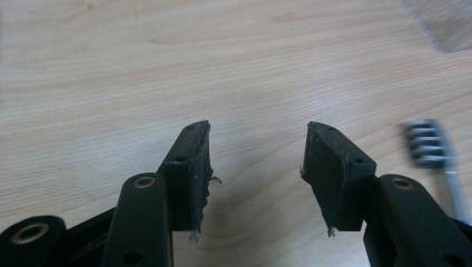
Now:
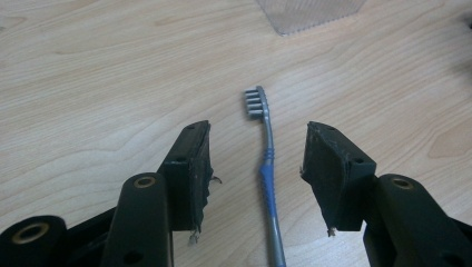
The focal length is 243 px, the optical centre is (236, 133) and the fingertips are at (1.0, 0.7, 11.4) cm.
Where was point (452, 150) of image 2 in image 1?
out of view
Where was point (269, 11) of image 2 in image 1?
[424, 19]
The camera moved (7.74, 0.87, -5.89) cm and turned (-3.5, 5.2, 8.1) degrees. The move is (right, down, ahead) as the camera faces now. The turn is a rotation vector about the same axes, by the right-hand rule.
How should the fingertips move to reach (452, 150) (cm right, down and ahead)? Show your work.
Same point in image 1: out of view, so can't triangulate
Depth ≈ 20.7 cm
Right of the camera ≈ 18.7 cm
Down from the camera ≈ 1.5 cm
From the fingertips = (right, down, depth) - fingertips = (18.7, 1.5, 20.7) - (1.0, 0.7, 11.4) = (17.7, 0.8, 9.3) cm
Between the fingers? no
